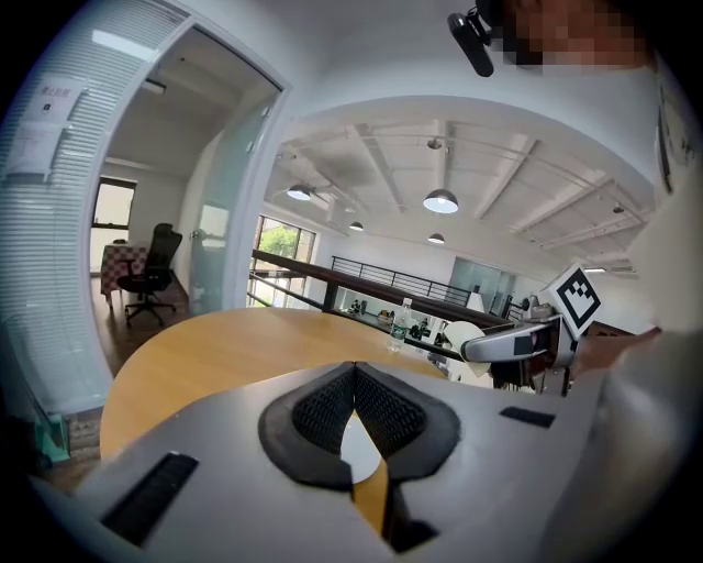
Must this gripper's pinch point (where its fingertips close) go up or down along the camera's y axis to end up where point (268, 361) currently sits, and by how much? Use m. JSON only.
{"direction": "down", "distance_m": 0.183}

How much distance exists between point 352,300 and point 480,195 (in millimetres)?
6045

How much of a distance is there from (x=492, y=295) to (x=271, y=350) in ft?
24.62

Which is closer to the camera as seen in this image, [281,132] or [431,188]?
[281,132]

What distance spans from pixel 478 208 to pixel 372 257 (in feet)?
13.93

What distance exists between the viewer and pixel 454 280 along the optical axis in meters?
5.81

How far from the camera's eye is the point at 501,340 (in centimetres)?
12.7

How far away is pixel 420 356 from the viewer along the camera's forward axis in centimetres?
64.9

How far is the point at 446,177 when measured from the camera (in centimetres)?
352.1

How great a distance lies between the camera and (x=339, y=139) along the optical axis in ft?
8.39

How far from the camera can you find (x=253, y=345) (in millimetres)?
477

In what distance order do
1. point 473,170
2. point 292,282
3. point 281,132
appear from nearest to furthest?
point 281,132
point 473,170
point 292,282

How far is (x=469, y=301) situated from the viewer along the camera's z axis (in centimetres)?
499.6

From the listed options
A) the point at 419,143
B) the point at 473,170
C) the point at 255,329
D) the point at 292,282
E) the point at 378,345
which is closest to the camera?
the point at 255,329

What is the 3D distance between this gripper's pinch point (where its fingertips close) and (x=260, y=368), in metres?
0.43

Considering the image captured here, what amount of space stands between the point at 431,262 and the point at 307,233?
4906 millimetres

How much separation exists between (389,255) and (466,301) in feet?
11.51

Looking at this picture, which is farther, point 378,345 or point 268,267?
point 268,267

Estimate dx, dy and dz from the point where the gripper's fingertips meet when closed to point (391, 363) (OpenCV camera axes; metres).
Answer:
(0.136, 0.249, 0.455)

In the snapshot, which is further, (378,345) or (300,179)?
(300,179)

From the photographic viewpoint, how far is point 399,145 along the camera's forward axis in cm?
272.0

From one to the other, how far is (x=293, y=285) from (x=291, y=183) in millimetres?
3753

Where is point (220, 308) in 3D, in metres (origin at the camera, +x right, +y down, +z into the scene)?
(-1.002, 0.207, 1.058)

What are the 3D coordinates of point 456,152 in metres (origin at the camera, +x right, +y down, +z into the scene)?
(2.122, -2.634, 2.552)

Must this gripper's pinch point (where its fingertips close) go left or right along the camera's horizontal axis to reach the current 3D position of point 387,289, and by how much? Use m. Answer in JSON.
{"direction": "right", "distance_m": 0.171}

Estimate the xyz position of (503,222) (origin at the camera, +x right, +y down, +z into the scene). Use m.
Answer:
(5.434, -2.106, 4.564)

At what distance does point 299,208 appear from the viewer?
4.86 m
